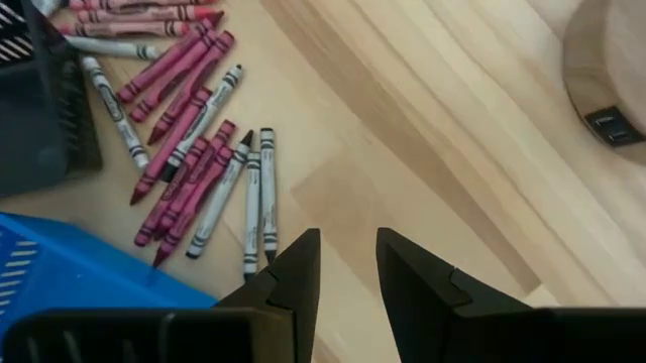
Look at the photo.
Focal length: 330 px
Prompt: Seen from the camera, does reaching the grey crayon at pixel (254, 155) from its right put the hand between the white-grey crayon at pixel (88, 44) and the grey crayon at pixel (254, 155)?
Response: no

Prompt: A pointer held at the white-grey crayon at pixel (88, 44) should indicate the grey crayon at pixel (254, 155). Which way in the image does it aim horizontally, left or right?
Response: right

